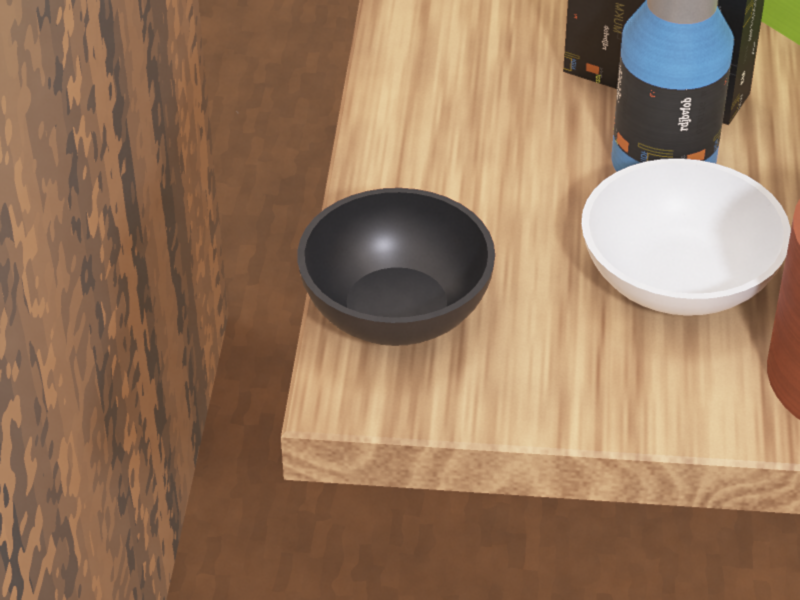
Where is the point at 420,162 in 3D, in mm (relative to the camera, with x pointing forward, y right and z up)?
(896, 9, 63)

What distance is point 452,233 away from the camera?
83.2 centimetres

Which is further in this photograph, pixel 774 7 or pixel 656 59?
pixel 774 7

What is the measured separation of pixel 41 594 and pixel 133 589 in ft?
0.89

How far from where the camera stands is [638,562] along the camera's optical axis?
155.4 centimetres

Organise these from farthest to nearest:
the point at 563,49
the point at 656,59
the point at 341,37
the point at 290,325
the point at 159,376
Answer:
the point at 341,37 > the point at 290,325 > the point at 159,376 > the point at 563,49 > the point at 656,59

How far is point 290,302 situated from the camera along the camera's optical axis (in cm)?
176.9

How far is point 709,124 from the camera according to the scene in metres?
0.86

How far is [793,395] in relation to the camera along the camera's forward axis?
0.78m

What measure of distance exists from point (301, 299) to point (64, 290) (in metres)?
0.64

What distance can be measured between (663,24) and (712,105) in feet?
0.15

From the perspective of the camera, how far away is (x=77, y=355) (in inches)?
46.51

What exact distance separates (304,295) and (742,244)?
0.96 meters

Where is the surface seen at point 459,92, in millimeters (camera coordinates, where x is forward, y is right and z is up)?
(933, 29, 100)

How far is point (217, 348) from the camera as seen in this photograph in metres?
1.71

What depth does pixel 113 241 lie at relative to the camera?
4.143ft

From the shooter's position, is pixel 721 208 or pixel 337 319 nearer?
pixel 337 319
